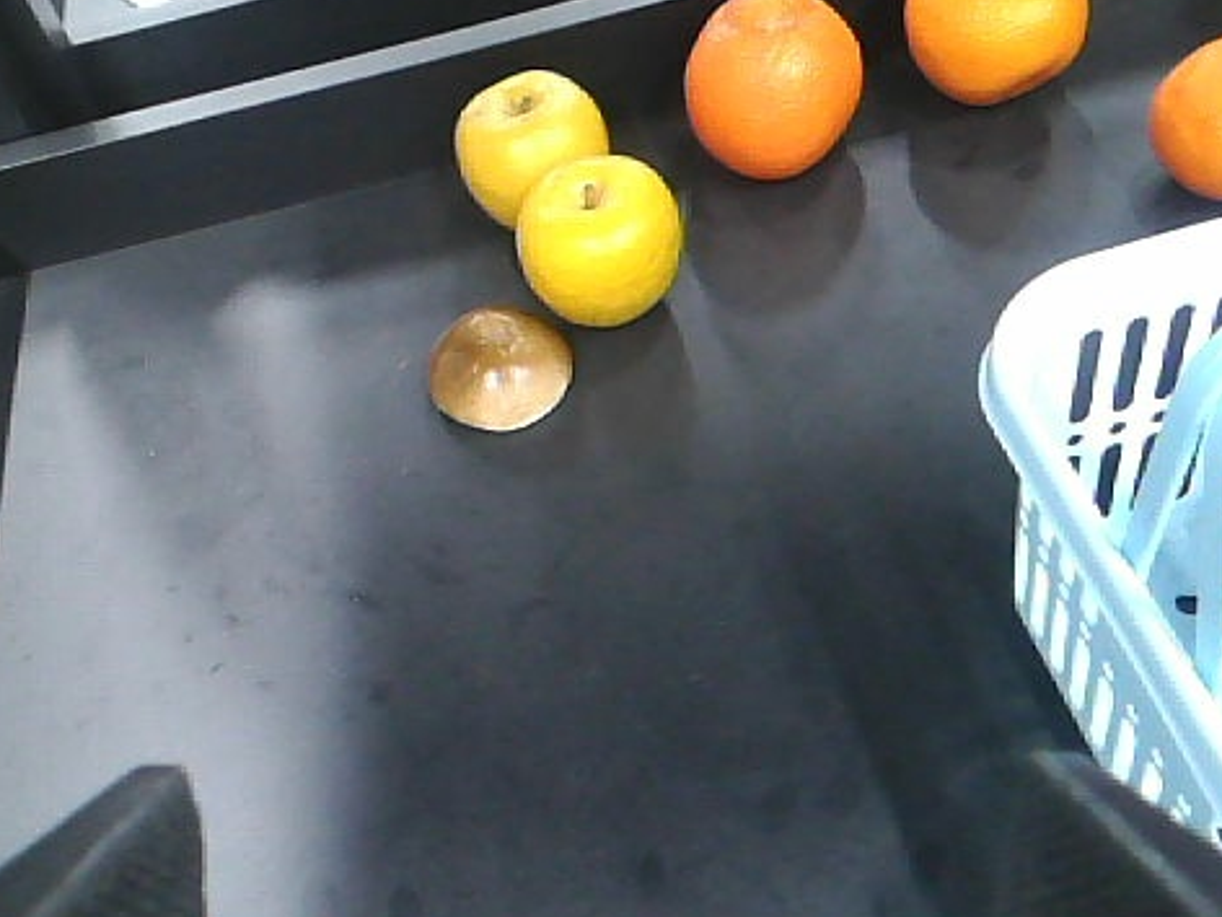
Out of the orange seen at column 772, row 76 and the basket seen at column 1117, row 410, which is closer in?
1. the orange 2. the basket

2

